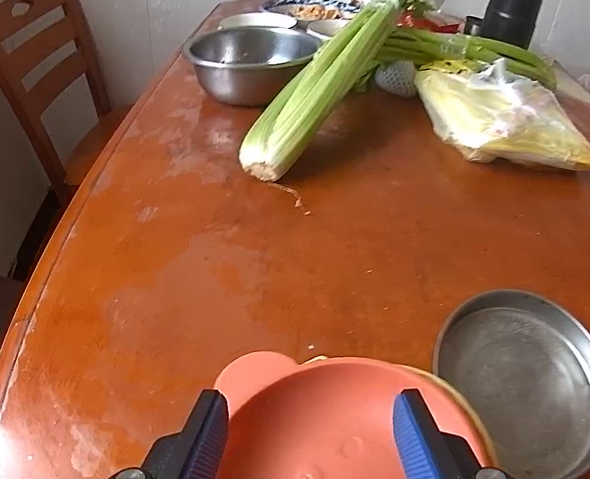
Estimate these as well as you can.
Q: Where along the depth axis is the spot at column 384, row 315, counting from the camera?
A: The estimated depth of the spot at column 384, row 315 from the camera is 267mm.
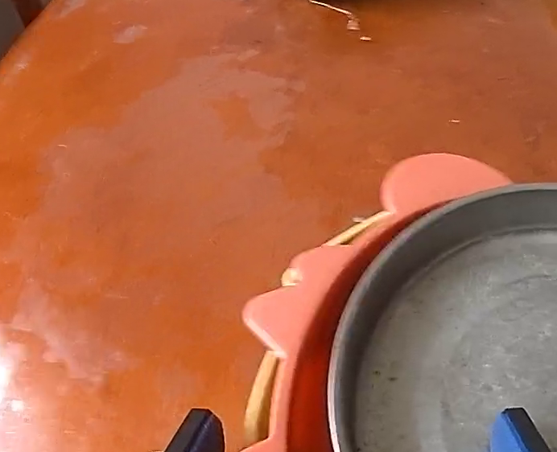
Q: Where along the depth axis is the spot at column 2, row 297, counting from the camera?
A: The estimated depth of the spot at column 2, row 297 from the camera is 169mm.
